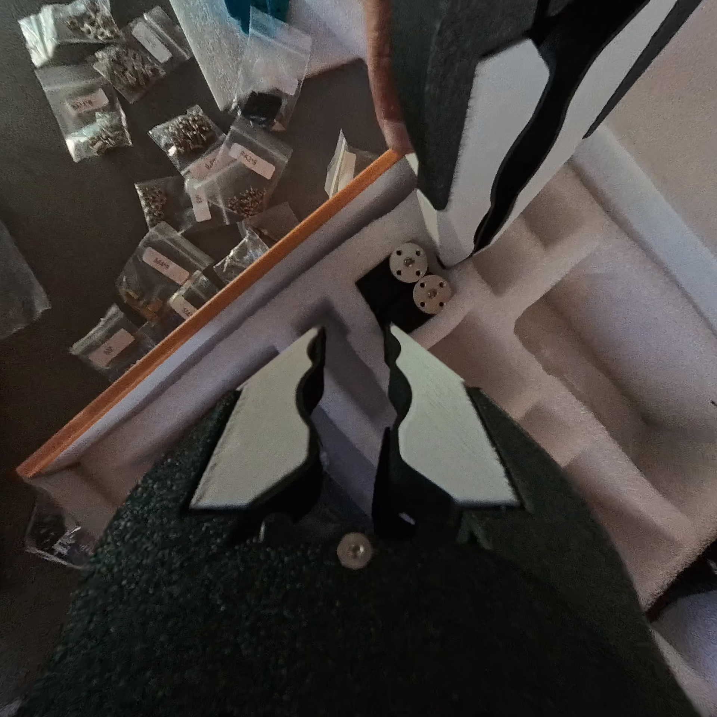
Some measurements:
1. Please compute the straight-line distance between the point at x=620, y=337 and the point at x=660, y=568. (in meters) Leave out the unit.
0.126
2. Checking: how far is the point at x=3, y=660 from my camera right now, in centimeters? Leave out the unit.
19.1
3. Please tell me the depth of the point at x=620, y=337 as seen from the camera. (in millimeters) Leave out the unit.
189
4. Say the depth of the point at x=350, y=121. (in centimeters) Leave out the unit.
21.0
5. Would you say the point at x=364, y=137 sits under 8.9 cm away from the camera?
No.
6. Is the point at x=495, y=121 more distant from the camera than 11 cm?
No.
